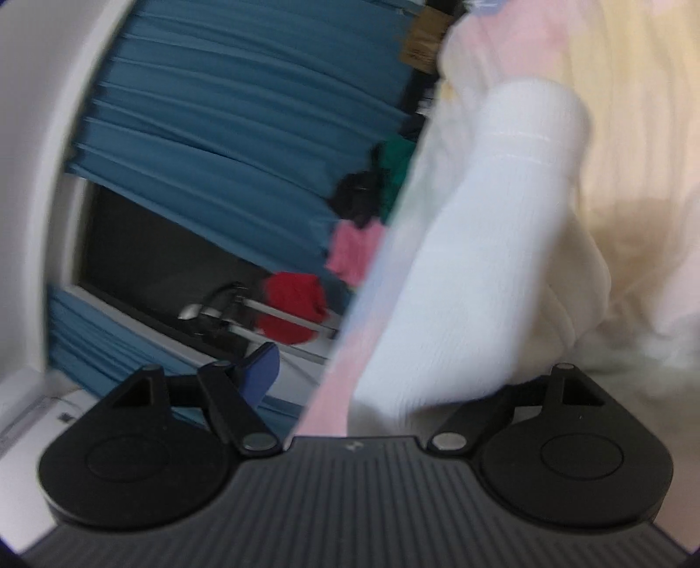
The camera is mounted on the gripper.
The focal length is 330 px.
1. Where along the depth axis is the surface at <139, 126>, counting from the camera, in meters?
1.394 m.
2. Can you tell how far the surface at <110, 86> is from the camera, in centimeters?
129.2 cm.
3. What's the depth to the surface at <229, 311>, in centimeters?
122.5 cm.
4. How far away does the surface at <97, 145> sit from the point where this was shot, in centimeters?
137.7 cm.
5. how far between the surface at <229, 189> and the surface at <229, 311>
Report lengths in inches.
26.8 in.
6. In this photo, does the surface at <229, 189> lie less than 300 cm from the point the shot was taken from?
Yep.
